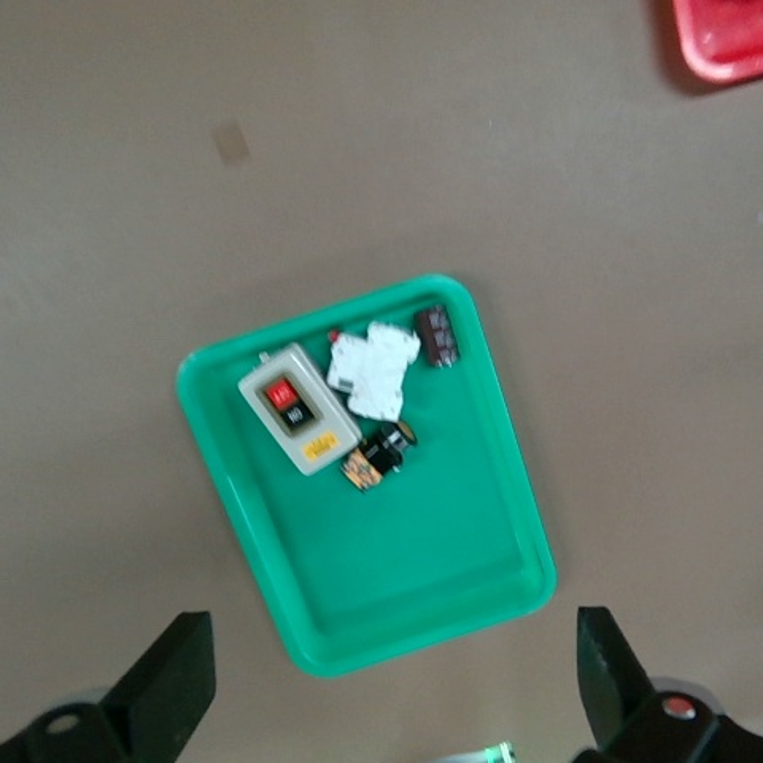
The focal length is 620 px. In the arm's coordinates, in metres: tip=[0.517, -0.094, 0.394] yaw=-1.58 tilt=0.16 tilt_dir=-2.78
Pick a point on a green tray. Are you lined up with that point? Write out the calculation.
Green tray: at (423, 560)
Where the gripper would land: (400, 361)
Error right in the image ~ 0.016 m
Error up in the image ~ -0.201 m
Image right, in the arm's axes = (cos(yaw), sin(yaw)) = (cos(-1.58), sin(-1.58)) = (-0.009, -1.000)
Image up, in the arm's axes = (-sin(yaw), cos(yaw)) = (1.000, -0.009)
Move = error right * image right + error up * image up = 0.016 * (-0.009, -1.000) + (-0.201) * (1.000, -0.009) = (-0.201, -0.014) m
Target = tip + move = (0.517, -0.094) + (-0.201, -0.014) = (0.316, -0.108) m
Length of the move = sqrt((-0.201)**2 + (-0.014)**2) = 0.201 m
Lined up (within 0.02 m)? 0.201 >= 0.02, so no
